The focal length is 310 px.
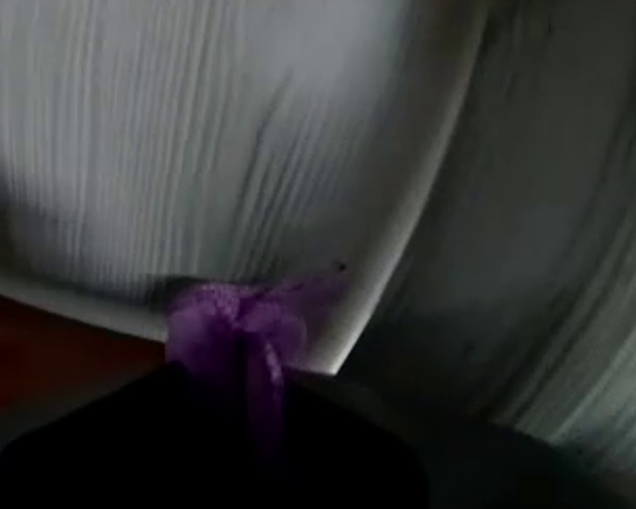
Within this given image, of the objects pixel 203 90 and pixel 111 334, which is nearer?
pixel 203 90

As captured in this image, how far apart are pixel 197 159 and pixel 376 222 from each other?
75 mm

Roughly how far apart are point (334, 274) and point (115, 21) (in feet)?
0.425

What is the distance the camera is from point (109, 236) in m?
0.110

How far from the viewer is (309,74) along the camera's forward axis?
9.6 cm

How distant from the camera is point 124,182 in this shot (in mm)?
100

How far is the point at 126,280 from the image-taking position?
0.123 m

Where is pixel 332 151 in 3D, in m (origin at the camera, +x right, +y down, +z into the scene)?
(0.006, -0.037, 0.111)

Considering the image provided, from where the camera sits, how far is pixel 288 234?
126 millimetres

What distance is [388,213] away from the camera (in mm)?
130

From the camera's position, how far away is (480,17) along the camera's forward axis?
0.308 ft

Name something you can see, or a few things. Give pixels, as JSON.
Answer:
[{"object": "purple cloth", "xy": [234, 330]}]

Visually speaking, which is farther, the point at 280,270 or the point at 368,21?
the point at 280,270

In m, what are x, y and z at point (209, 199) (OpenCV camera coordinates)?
(-0.040, -0.020, 0.112)

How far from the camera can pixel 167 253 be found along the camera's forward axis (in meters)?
0.120

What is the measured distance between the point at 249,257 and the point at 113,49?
9.5 centimetres

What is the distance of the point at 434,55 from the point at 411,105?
0.064ft
